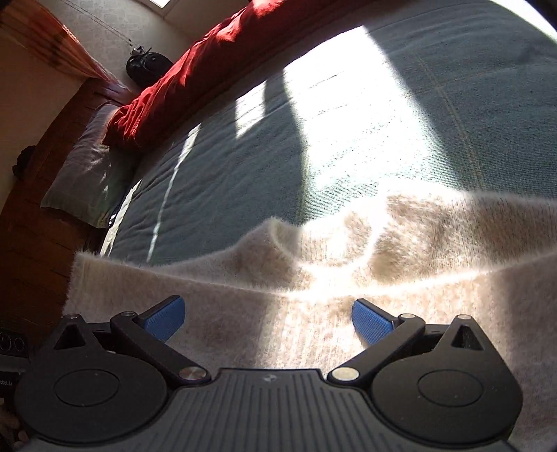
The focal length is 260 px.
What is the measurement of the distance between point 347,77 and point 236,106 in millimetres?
289

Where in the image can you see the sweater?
(313, 330)

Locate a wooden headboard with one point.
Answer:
(35, 226)

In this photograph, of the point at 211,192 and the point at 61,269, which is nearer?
the point at 211,192

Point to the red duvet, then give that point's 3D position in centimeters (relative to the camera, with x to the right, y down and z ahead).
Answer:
(195, 70), at (-21.5, -48.3, 60.8)

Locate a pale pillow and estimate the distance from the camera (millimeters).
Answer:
[87,174], 915 millimeters

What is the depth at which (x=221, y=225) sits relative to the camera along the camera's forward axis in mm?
330

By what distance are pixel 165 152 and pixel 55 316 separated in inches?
33.91

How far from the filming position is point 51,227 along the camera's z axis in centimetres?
86.0

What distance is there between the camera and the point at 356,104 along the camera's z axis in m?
0.250

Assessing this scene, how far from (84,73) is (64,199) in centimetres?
89.0

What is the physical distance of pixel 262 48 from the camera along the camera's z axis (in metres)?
0.497

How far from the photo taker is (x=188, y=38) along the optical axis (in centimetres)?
181.3

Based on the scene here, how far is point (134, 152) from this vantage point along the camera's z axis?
995 millimetres

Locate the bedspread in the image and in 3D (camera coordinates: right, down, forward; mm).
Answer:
(418,104), at (139, -126, 191)

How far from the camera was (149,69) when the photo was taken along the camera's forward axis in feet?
4.345

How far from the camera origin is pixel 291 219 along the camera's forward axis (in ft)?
0.803

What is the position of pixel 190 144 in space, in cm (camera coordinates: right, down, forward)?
(-19.3, -23.0, 58.3)

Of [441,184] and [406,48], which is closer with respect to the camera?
[441,184]

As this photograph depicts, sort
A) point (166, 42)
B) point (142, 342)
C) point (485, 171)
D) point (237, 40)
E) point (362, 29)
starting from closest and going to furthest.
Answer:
point (142, 342) → point (485, 171) → point (362, 29) → point (237, 40) → point (166, 42)

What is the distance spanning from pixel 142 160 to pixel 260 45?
78.9cm

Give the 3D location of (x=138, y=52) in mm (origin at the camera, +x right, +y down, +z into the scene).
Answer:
(-989, -1398, 1385)
